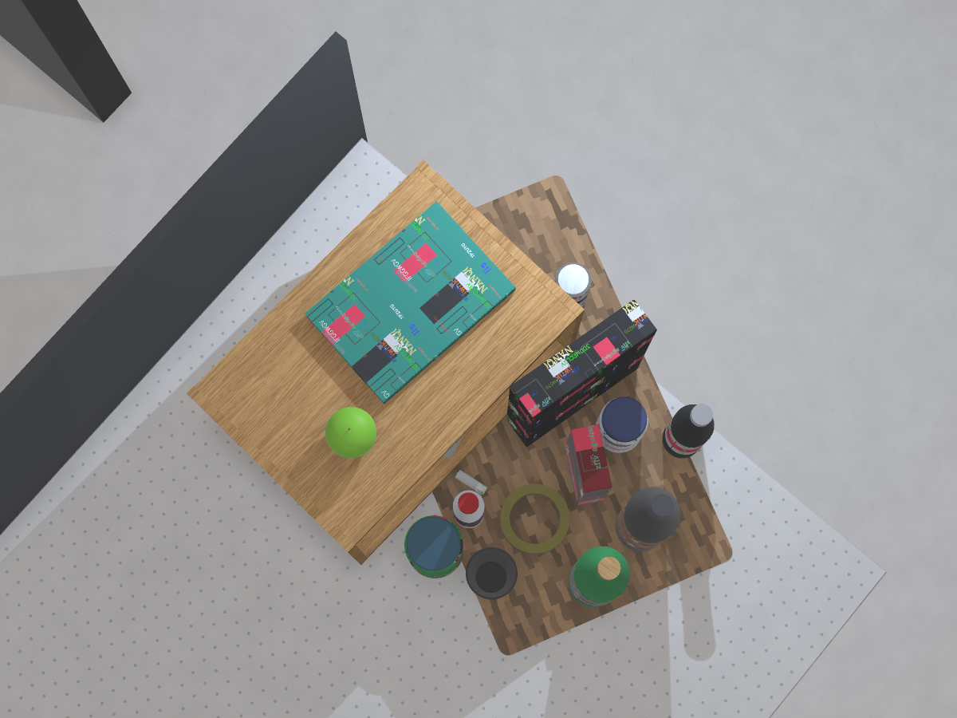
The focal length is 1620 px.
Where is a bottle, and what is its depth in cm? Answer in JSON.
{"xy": [647, 519], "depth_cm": 221.3}
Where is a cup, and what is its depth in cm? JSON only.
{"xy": [491, 573], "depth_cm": 242.6}
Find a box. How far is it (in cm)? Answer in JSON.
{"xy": [588, 464], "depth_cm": 228.5}
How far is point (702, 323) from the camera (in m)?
3.216
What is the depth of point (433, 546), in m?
2.317
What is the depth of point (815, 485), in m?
3.152
